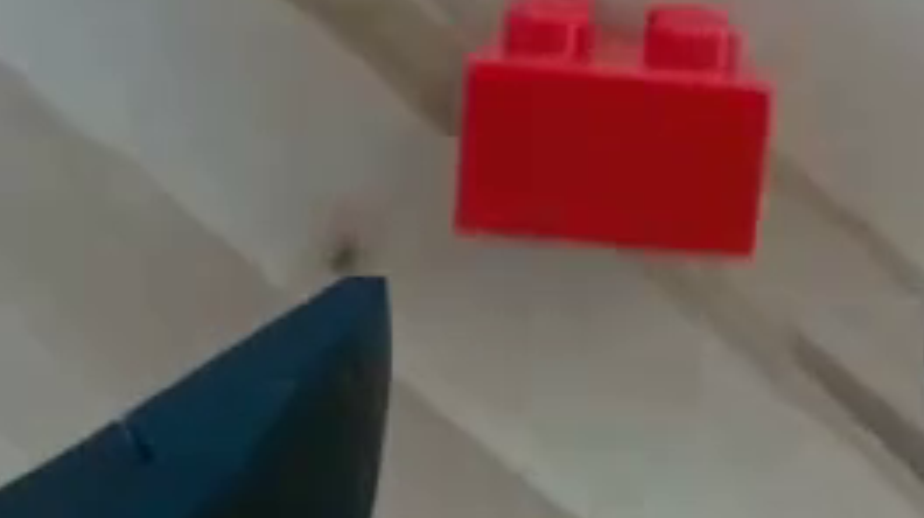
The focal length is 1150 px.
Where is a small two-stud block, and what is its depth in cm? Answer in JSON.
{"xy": [614, 145], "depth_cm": 11.8}
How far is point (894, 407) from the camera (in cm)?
15.6
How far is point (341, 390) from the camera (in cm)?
8.8
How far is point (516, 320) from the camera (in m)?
0.156
